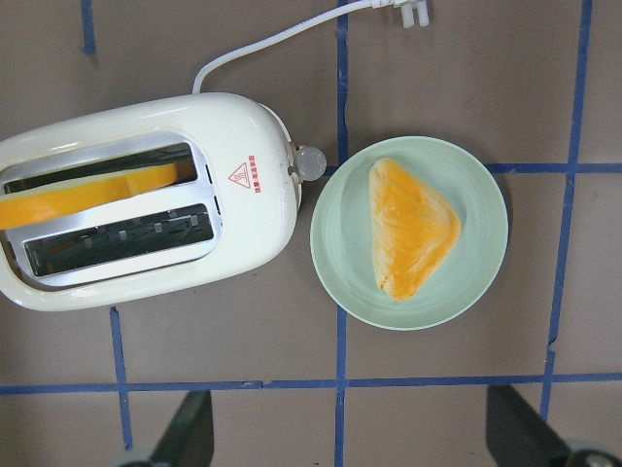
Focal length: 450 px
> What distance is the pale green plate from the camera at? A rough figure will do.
around 0.46 meters
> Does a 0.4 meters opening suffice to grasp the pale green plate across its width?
yes
